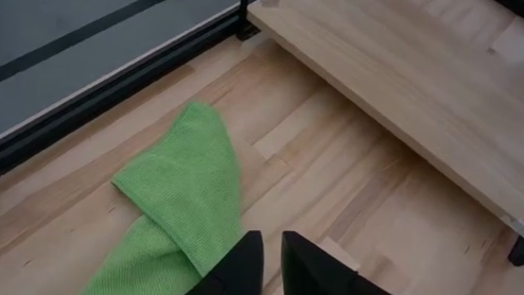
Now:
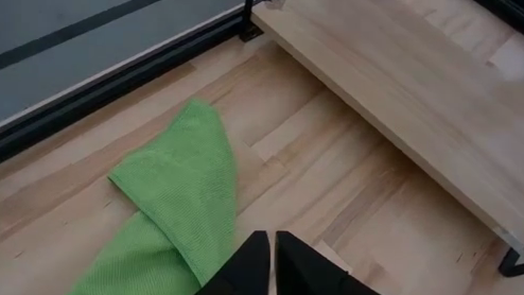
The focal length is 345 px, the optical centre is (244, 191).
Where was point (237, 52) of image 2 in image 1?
[235, 51]
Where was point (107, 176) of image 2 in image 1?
[111, 181]
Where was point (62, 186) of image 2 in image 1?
[66, 193]
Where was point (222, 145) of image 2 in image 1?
[223, 145]
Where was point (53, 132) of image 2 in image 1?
[56, 139]
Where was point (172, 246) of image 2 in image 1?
[178, 248]
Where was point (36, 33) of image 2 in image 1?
[36, 42]
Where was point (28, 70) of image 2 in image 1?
[30, 79]
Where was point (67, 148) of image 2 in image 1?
[70, 154]
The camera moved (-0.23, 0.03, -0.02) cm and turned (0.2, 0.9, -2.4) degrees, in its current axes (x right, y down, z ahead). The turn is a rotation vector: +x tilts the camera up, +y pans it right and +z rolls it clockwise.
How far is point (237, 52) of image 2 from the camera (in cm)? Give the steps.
Same point in image 1: (235, 51)
Lens distortion: small
Without the rotation = (235, 51) rotated by (-0.2, -0.9, 2.4) degrees = (235, 52)
Parallax in x = 235 - 237 = -2 px, too small to triangulate
Depth ≈ 43.7 cm
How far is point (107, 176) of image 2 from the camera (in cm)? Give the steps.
Same point in image 1: (111, 181)
Lens distortion: small
Without the rotation = (111, 181) rotated by (-0.2, -0.9, 2.4) degrees = (105, 176)
Parallax in x = 105 - 107 = -2 px, too small to triangulate
Depth ≈ 33.1 cm
